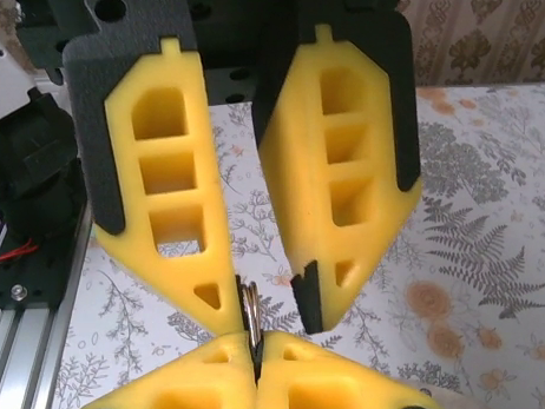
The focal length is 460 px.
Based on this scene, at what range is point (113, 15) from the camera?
0.096m

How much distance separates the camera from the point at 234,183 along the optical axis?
528 millimetres

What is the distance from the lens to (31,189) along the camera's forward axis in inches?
15.53

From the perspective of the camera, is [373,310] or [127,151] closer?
[127,151]

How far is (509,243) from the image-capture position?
48.2cm

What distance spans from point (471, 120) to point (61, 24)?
624 mm

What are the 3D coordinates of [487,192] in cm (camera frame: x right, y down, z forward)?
(24.4, -1.4, 53.4)

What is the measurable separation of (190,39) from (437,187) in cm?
48.9

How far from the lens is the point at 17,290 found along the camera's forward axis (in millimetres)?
403

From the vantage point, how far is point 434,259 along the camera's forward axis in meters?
0.463

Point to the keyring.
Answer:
(250, 309)

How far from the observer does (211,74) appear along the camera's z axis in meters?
0.137

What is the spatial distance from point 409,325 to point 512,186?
9.46 inches

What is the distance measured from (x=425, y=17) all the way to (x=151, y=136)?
701mm

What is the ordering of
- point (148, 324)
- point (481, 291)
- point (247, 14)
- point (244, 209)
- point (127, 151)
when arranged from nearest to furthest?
point (127, 151) < point (247, 14) < point (148, 324) < point (481, 291) < point (244, 209)

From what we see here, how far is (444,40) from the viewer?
2.385 ft

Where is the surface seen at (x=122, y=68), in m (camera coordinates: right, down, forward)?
(-0.030, -0.027, 0.089)

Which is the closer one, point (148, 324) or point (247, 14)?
point (247, 14)
